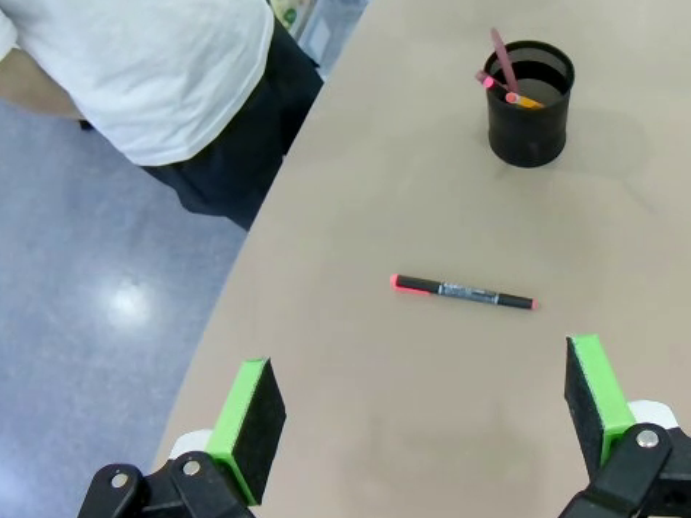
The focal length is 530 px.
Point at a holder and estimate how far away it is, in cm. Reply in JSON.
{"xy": [530, 122], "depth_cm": 46.4}
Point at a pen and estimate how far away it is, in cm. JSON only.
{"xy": [460, 293], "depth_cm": 47.8}
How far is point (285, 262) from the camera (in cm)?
52.9
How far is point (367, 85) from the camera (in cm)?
61.3
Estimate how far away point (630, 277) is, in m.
0.463
